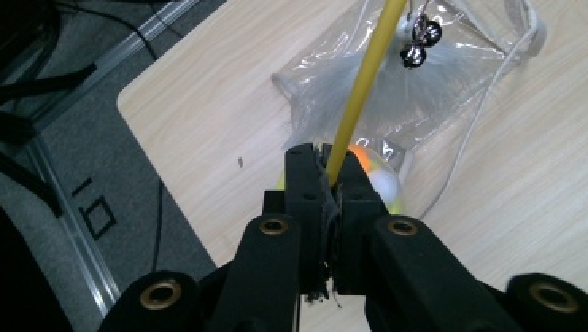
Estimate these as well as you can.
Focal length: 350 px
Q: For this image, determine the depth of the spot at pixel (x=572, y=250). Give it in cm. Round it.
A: Maybe 40 centimeters.
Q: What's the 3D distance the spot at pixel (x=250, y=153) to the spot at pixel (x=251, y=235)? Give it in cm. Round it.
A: ~42 centimeters
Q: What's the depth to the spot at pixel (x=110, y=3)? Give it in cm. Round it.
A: It's about 136 centimeters away.
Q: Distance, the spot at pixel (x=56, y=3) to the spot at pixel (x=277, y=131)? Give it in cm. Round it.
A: Just about 149 centimeters.
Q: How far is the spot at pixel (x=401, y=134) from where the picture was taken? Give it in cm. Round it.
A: Roughly 45 centimeters from the viewpoint.
